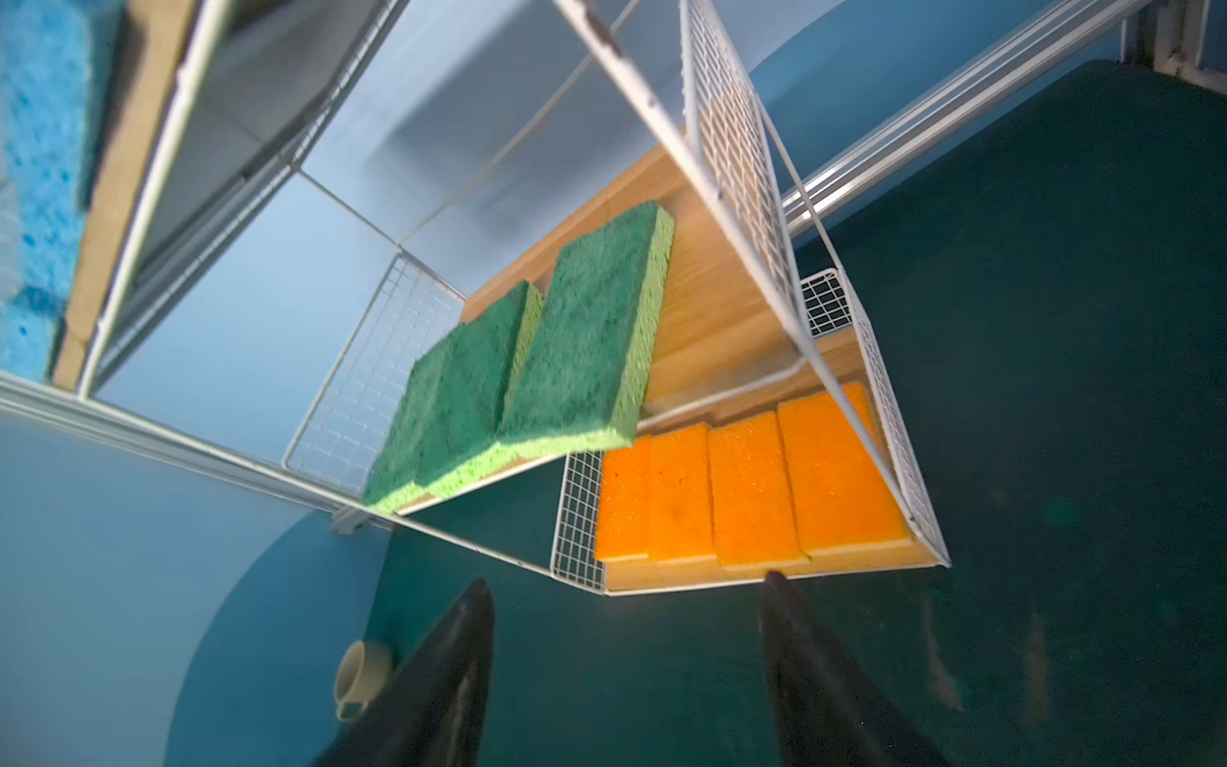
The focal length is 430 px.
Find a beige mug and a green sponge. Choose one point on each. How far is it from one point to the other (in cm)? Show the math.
Beige mug: pixel (364, 669), depth ≈ 59.3 cm
Green sponge: pixel (577, 401), depth ≈ 18.4 cm
Gap across the image ≈ 50.2 cm
Depth gap = 59.3 − 18.4 = 40.9 cm
Straight-line distance = √(gap across the image² + depth gap²) = √(50.2² + 40.9²) = 64.8 cm
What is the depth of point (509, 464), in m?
0.227
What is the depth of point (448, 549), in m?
0.681
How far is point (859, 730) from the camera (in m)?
0.059
